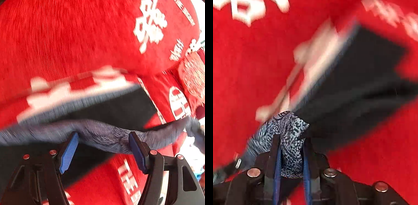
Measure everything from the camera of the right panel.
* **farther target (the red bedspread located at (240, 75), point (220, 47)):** the red bedspread located at (240, 75)
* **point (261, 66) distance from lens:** 35 cm
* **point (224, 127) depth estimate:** 45 cm
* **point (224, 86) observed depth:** 36 cm
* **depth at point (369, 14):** 29 cm
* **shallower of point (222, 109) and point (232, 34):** point (232, 34)
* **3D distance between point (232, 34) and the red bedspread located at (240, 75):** 10 cm
